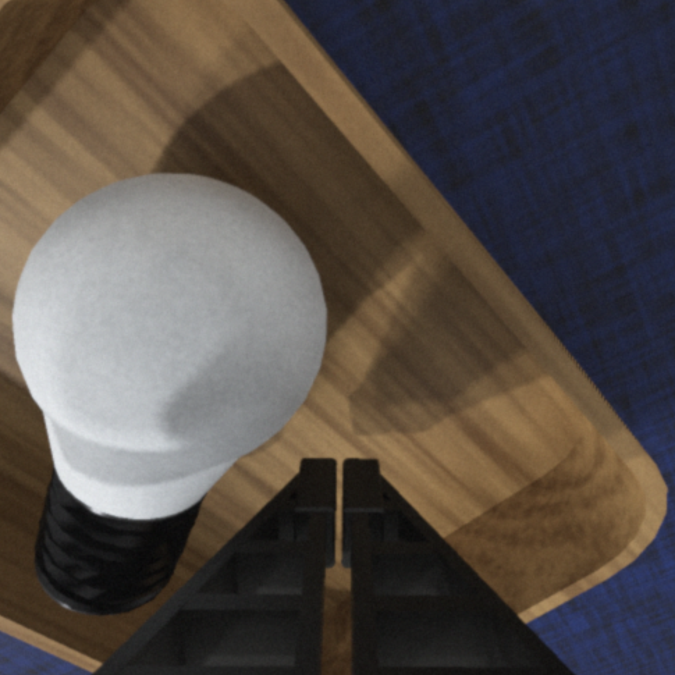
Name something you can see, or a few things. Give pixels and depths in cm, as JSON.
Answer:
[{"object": "bulb", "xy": [156, 370], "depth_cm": 6.5}, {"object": "tray", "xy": [400, 312], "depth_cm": 11.1}]

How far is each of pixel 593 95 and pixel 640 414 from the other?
0.245ft

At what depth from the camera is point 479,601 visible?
3.02 inches

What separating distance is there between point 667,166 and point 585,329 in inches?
1.38

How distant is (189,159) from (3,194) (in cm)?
3.2

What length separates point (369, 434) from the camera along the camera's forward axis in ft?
0.414

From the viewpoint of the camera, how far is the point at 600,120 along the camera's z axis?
9.7 centimetres

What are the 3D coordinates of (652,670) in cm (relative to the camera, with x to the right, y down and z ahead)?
(10.4, 11.0, 18.6)

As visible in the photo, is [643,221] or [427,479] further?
[427,479]

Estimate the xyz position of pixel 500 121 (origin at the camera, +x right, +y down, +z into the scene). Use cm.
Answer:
(2.8, -3.7, 9.6)

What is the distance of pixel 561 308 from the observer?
0.379 ft

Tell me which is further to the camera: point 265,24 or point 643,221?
point 643,221

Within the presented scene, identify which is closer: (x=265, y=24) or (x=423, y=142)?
(x=265, y=24)

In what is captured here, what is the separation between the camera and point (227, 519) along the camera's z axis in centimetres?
13.7

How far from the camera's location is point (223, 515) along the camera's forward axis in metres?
0.136

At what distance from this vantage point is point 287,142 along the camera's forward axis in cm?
9.4

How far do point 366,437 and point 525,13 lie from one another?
0.283 ft

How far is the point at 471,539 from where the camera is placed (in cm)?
13.8
